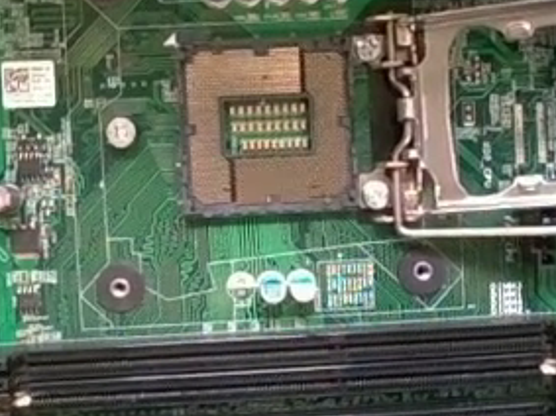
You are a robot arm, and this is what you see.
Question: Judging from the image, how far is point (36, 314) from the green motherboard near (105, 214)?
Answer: Approximately 0.030m

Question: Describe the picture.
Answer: A close view of a computer motherboard shows an empty processor socket with its metal cover swung open, small electronic parts around it and long black slots along the bottom.

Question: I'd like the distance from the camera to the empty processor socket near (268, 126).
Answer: Approximately 0.191m

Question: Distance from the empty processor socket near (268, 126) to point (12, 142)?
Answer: Approximately 0.062m

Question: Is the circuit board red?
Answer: No, the circuit board is green.

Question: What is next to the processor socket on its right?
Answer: An open metal bracket with a wire lever is to the right of the socket.

